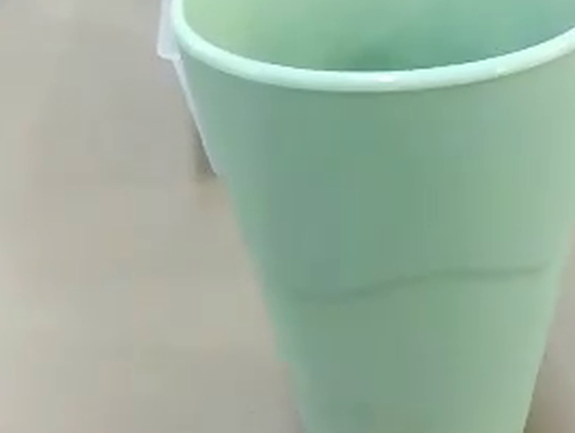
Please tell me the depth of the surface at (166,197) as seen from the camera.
about 14.4 in
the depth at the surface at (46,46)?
about 20.5 in
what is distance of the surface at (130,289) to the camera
about 12.6 in
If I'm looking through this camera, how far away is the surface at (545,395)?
about 9.8 in
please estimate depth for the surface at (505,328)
about 6.3 in
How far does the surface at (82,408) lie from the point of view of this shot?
about 10.9 in
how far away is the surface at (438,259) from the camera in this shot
about 5.5 in
